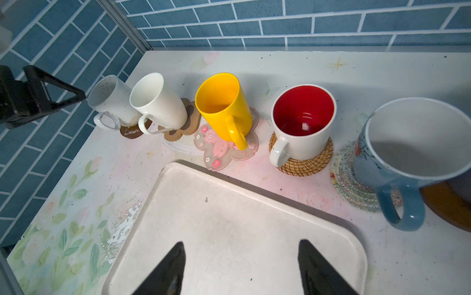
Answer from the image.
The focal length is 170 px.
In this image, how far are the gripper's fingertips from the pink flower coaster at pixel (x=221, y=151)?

approx. 26.6 centimeters

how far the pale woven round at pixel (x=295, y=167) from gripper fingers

approx. 22.0 centimeters

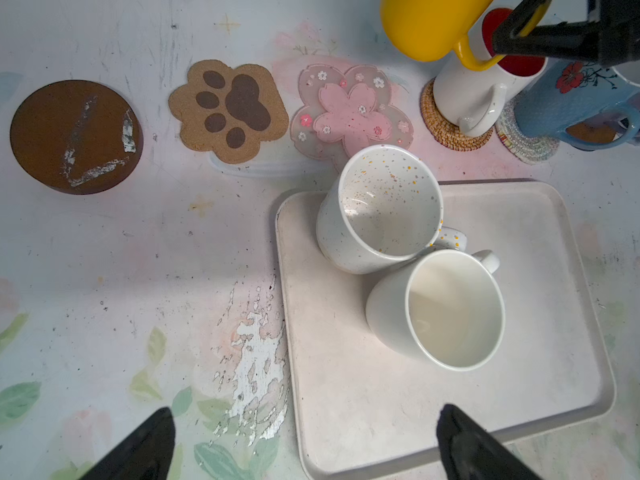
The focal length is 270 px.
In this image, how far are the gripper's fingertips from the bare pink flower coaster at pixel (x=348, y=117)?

approx. 31.4 centimeters

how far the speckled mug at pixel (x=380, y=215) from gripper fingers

approx. 23.5 centimeters

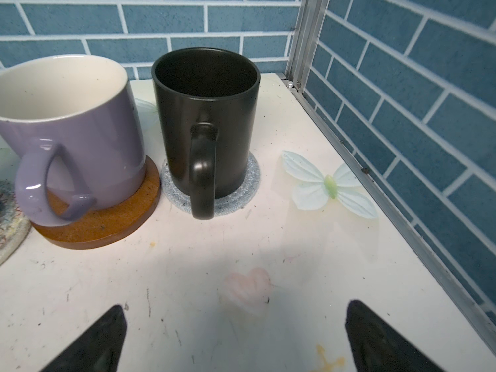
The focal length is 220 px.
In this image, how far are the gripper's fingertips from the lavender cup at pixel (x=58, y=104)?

approx. 20.3 centimeters

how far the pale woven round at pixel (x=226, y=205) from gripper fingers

approx. 12.4 centimeters

